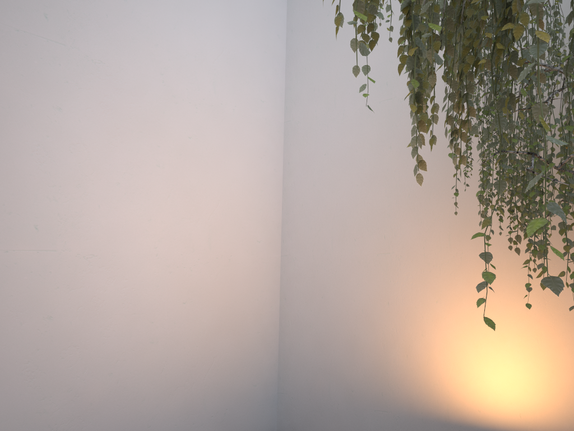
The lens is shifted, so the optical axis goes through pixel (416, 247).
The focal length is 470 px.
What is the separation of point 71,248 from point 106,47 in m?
0.93

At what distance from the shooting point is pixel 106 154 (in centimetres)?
215

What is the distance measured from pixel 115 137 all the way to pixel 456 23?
188 centimetres

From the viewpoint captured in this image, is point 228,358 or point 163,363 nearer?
point 163,363

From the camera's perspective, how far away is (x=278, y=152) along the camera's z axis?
306cm

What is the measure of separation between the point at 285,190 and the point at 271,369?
1146 mm

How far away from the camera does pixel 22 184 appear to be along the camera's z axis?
6.17 ft

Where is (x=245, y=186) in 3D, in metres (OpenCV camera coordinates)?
(-1.05, -0.37, 2.82)

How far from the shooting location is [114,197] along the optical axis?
2.18 meters

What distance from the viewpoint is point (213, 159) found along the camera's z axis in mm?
2637

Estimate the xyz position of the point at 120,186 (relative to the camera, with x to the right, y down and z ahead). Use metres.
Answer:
(-1.41, -0.29, 2.20)

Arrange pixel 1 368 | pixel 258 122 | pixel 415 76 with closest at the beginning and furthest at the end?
pixel 415 76 → pixel 1 368 → pixel 258 122

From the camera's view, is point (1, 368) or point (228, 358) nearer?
point (1, 368)

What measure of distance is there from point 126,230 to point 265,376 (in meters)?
1.22

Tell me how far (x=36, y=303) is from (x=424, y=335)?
171 centimetres

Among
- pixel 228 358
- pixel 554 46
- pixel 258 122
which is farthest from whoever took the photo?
pixel 258 122

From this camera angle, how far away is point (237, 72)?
2.79 meters

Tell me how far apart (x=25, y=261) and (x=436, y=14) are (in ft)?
6.51

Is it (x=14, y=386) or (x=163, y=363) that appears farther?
(x=163, y=363)

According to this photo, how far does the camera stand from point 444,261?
2.47 metres

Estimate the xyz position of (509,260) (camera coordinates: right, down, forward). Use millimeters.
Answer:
(437, 62, 2294)

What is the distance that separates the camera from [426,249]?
2.52m

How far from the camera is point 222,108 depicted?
269cm
